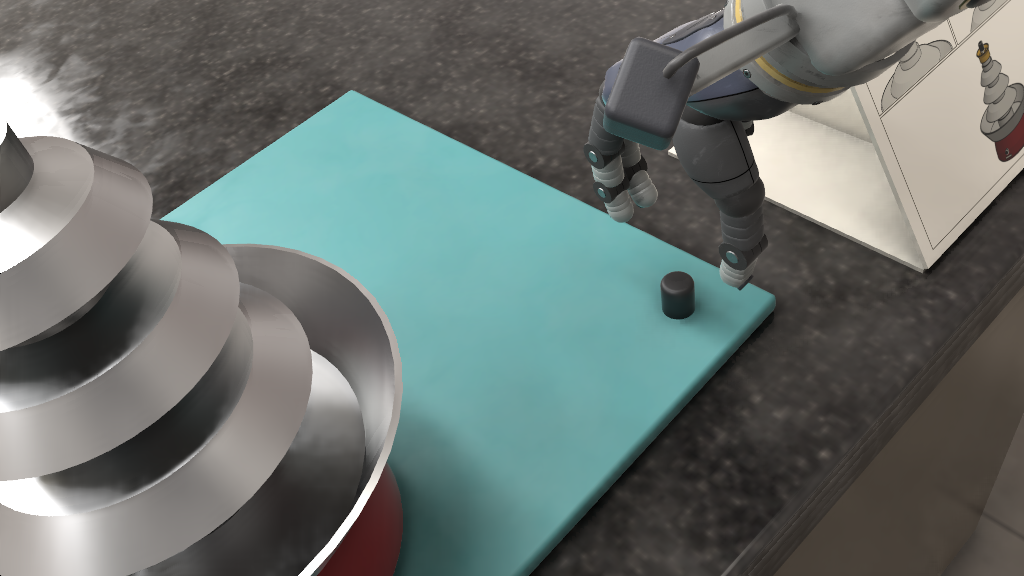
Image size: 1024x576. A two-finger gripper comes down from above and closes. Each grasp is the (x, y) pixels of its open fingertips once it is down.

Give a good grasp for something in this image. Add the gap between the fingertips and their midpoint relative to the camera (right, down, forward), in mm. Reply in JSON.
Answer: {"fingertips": [[643, 304], [713, 301]], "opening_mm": 40, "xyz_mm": [95, 8, 515]}

